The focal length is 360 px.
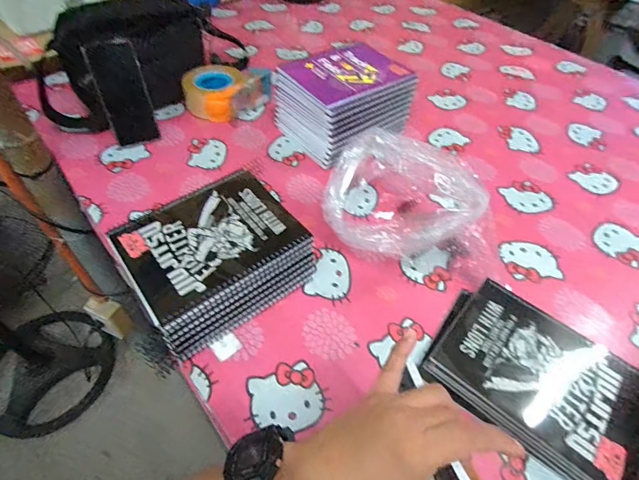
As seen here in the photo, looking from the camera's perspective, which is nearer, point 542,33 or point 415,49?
point 415,49

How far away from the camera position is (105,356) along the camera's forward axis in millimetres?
1194

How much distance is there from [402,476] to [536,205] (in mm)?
550

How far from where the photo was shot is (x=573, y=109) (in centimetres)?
83.5

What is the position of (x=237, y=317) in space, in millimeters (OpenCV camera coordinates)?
(-99, 92, 427)

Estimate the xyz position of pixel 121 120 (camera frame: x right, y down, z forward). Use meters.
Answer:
(-0.360, -0.217, 0.631)

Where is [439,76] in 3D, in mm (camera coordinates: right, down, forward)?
(278, -384, 870)

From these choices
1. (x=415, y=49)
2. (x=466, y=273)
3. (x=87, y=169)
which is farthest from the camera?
(x=415, y=49)

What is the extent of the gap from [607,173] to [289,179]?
1.919ft

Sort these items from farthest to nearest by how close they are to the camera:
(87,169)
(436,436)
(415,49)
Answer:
(415,49)
(87,169)
(436,436)

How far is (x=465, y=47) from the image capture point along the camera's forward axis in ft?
3.29

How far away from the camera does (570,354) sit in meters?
0.43

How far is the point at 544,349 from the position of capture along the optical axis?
1.415 feet

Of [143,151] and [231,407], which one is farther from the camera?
[143,151]

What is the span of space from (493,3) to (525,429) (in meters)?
2.28

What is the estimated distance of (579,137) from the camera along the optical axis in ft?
2.51

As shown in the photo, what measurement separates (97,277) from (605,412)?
0.91 metres

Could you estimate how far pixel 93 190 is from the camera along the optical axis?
56.6cm

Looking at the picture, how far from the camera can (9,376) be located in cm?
108.5

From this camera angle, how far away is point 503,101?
83.8 cm

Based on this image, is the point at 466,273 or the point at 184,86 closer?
the point at 466,273

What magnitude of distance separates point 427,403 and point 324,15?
1.15m

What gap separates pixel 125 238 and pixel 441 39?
1.00 m
